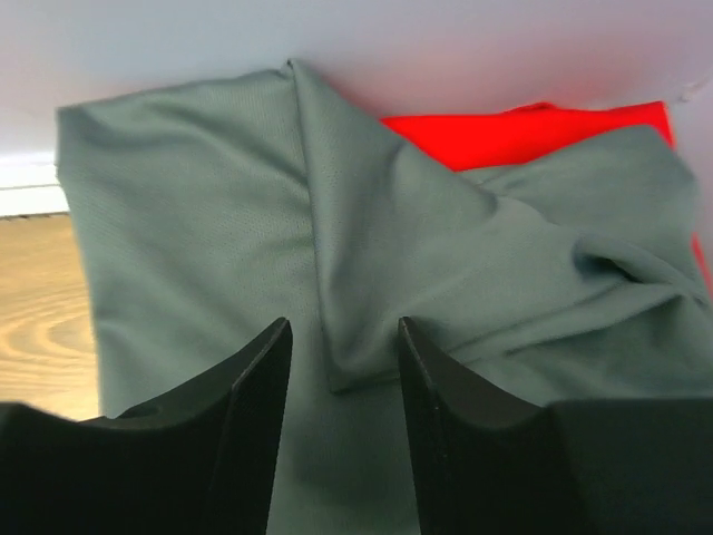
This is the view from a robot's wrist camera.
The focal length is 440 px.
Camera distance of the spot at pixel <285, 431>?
The z-distance from the camera to the spot at pixel <285, 431> is 15.1 cm.

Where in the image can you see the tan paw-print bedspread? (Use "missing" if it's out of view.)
missing

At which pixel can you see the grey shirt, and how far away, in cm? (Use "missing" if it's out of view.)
<202, 223>, 16.9 cm

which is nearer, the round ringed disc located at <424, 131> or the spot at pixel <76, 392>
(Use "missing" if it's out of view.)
missing

